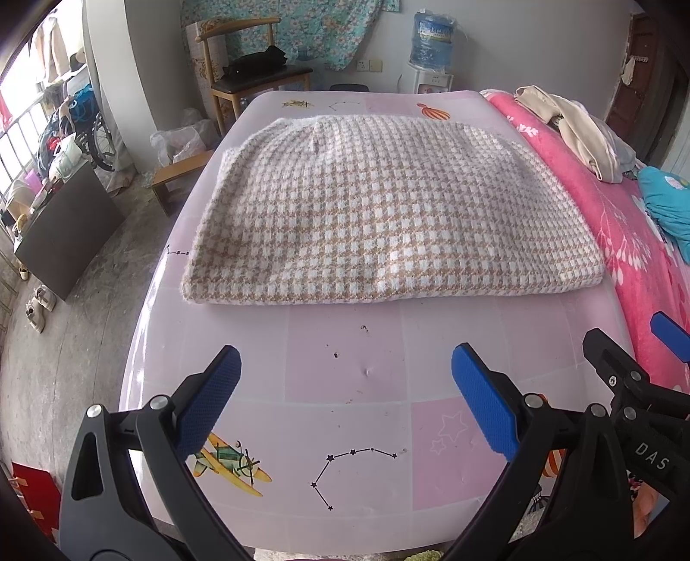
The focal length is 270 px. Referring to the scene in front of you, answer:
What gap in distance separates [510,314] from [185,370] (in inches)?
11.94

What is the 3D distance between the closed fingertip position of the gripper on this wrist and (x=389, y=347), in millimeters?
88

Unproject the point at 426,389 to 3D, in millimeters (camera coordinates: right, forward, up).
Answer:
(63, 190, -91)

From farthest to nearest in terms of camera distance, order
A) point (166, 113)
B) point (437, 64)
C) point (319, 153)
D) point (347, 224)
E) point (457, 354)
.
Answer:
point (437, 64) → point (166, 113) → point (319, 153) → point (347, 224) → point (457, 354)

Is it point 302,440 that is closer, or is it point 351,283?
point 302,440

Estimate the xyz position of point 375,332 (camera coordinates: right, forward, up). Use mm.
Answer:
(23, 214, -47)

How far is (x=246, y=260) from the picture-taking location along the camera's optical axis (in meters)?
0.226

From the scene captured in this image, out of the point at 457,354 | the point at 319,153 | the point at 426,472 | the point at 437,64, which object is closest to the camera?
the point at 457,354

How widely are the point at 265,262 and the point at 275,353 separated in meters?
0.080

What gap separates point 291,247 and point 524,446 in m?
0.224

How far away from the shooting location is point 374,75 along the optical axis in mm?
1413

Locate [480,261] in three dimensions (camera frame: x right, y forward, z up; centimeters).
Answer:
(11.7, 21.2, 1.2)

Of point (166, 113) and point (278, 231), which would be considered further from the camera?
point (166, 113)

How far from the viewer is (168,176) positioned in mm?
845

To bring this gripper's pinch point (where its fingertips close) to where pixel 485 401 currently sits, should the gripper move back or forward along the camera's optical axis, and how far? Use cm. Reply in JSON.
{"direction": "back", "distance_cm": 5.3}

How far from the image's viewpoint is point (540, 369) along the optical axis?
0.187 metres

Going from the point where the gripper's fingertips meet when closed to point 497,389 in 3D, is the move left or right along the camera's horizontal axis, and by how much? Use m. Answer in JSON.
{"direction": "right", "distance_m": 0.052}

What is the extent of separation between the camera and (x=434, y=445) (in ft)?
0.546

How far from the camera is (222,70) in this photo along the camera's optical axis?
933mm

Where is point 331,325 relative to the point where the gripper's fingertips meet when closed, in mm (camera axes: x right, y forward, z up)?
(-12, 84, -6)

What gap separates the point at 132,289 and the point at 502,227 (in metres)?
1.125

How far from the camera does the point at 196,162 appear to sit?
88.1 cm

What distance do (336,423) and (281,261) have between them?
0.144 metres

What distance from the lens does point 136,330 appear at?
0.694 ft

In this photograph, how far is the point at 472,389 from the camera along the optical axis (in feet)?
0.292

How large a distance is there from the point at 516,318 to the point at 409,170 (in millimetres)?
178
